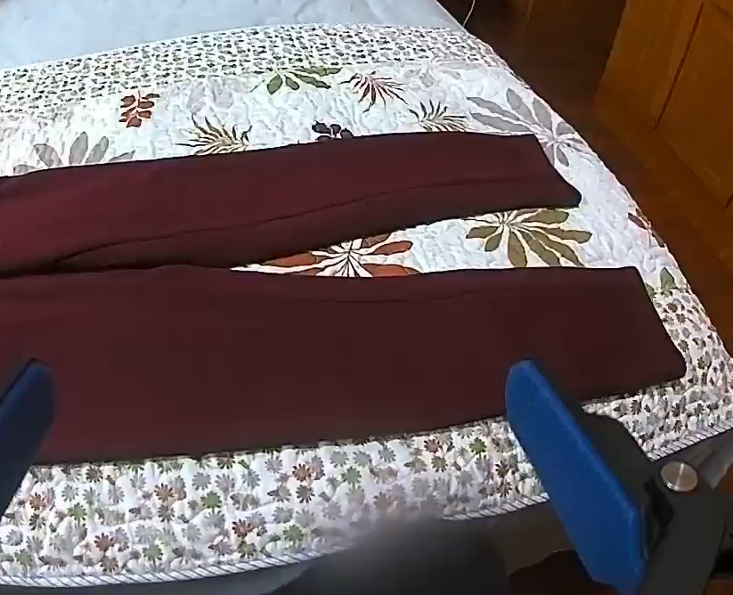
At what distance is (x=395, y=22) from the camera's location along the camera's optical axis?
93.8cm

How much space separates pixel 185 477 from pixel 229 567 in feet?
0.244

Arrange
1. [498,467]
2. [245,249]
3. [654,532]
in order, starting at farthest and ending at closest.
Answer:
[245,249], [498,467], [654,532]

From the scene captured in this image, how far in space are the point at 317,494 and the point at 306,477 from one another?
1.5 cm

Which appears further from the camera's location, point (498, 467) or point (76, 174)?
point (76, 174)

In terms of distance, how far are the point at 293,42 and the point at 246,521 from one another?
71.6 centimetres

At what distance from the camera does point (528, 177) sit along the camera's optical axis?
24.29 inches

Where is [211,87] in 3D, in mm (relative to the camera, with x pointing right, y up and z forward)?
(-211, 288, 694)

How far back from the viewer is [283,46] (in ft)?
2.584

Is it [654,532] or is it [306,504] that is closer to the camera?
[654,532]

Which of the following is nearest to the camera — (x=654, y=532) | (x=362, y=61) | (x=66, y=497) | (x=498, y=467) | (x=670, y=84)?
(x=654, y=532)

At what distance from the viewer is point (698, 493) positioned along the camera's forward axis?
0.076 metres

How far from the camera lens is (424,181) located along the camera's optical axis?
57.8 cm

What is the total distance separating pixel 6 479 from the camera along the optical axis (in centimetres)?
8.4

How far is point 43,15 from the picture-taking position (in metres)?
0.858

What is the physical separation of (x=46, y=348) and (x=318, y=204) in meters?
0.290

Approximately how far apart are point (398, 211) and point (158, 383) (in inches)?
11.29

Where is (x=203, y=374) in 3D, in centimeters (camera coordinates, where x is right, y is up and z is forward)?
(-12.5, -6.2, 41.3)

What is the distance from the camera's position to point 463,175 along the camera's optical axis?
596mm

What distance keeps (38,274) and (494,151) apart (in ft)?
1.715

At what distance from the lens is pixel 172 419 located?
1.268ft

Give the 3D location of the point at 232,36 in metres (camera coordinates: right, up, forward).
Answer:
(-0.212, 0.424, 0.802)

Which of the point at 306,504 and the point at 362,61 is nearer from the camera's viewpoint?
the point at 306,504
